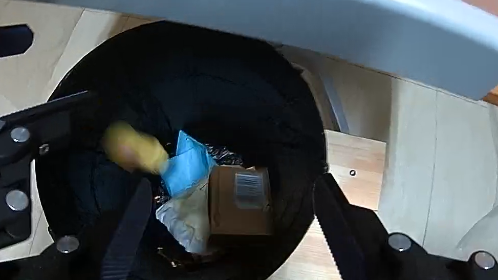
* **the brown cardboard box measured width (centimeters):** 6.2
